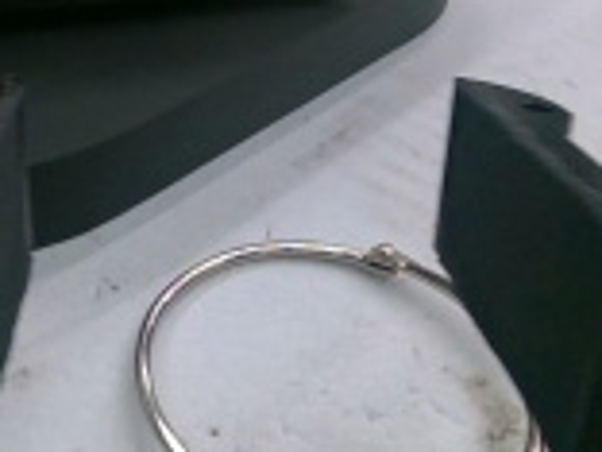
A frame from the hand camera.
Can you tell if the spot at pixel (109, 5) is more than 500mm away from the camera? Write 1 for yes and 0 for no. 0
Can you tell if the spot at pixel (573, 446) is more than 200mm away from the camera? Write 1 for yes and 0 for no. 0
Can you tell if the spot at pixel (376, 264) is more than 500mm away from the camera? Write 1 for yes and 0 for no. 0
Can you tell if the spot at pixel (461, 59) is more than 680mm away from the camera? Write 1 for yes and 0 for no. 0
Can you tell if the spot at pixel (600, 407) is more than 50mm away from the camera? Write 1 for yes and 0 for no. 1
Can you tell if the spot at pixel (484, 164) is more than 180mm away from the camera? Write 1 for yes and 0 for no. 0
